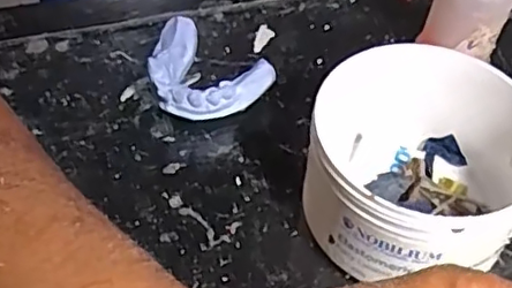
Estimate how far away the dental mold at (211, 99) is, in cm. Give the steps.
Edge pixels: (162, 28), (270, 87)
True span ≈ 6.5 cm
Apparent span = √((270 − 162)² + (87 − 28)²) = 123 px
Focal length ≈ 670 px
Depth = focal length × true span ÷ apparent span = 670 × 6.5 ÷ 123 = 35.4 cm
